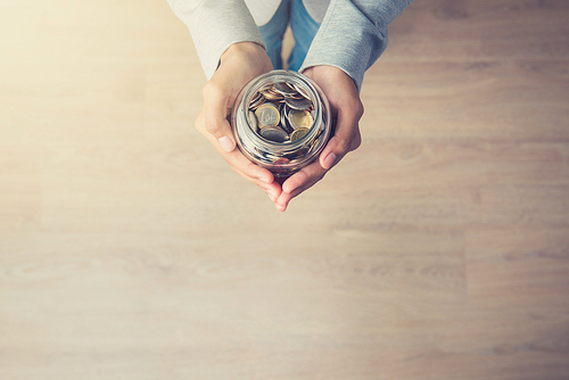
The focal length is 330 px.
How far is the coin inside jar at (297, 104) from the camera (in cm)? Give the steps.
Opposite edges: (285, 103), (312, 105)
Real size ≈ 3.4 cm
Apparent size = √((312 − 285)² + (105 − 103)²) = 27 px
Distance from the camera = focal length × real size / apparent size = 330 × 3.4 / 27 = 41.6 cm
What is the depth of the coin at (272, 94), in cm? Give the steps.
Opposite edges: (266, 86), (282, 100)
Real size ≈ 2.7 cm
Apparent size = √((282 − 266)² + (100 − 86)²) = 21 px
Distance from the camera = focal length × real size / apparent size = 330 × 2.7 / 21 = 42.4 cm
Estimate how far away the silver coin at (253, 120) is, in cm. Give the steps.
Opposite edges: (249, 110), (256, 132)
Real size ≈ 2.8 cm
Apparent size = √((256 − 249)² + (132 − 110)²) = 23 px
Distance from the camera = focal length × real size / apparent size = 330 × 2.8 / 23 = 40.2 cm
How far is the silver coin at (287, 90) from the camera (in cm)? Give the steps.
Opposite edges: (274, 83), (295, 95)
Real size ≈ 3.2 cm
Apparent size = √((295 − 274)² + (95 − 83)²) = 24 px
Distance from the camera = focal length × real size / apparent size = 330 × 3.2 / 24 = 44.0 cm
